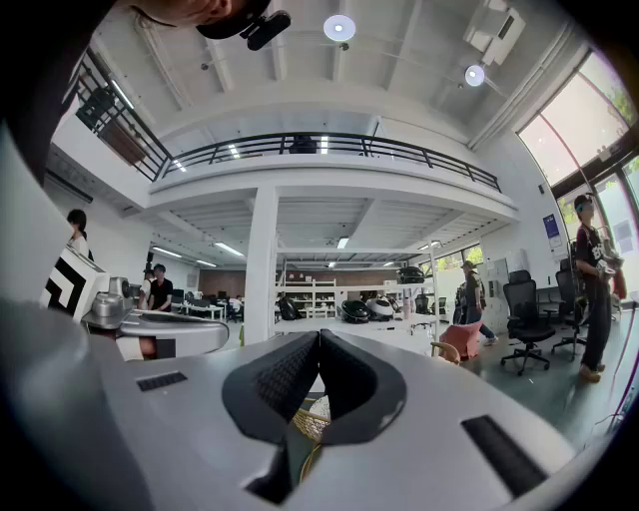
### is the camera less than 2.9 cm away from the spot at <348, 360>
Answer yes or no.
no

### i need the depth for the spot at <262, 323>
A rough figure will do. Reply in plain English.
Relative to the camera, the spot at <262, 323> sits at a depth of 134 cm.

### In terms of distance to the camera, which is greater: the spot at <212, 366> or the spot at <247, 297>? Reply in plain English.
Of the spot at <212, 366> and the spot at <247, 297>, the more distant from the viewpoint is the spot at <247, 297>.

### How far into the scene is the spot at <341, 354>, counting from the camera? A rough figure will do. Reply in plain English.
The spot at <341, 354> has a depth from the camera of 8 cm.

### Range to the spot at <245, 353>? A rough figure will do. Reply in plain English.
The picture puts the spot at <245, 353> at a depth of 6 cm.

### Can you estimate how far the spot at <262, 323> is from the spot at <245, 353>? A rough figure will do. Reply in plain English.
The distance separating the spot at <245, 353> and the spot at <262, 323> is roughly 152 cm.

